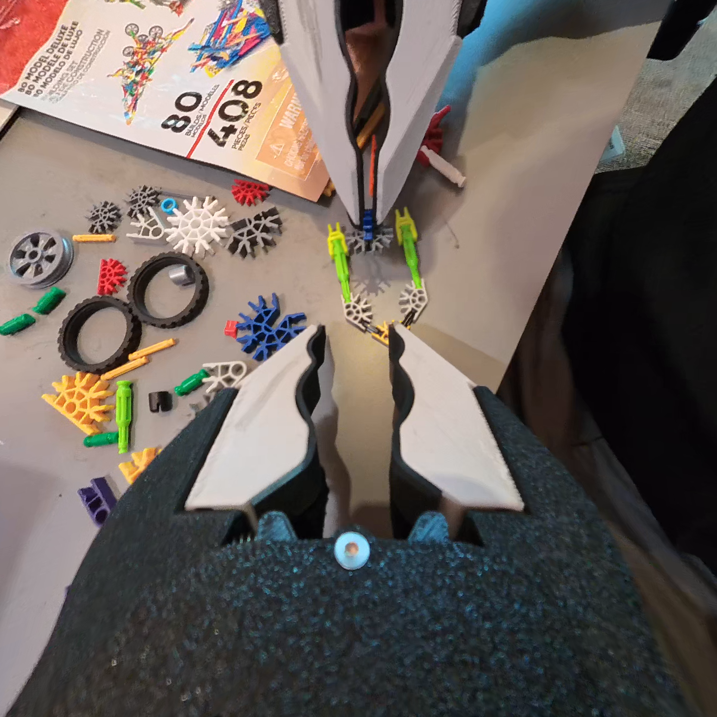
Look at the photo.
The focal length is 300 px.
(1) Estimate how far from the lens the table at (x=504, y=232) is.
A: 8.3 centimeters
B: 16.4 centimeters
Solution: B
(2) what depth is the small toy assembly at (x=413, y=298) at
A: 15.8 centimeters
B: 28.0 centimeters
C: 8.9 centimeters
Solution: A
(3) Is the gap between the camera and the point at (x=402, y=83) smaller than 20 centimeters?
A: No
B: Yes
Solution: B
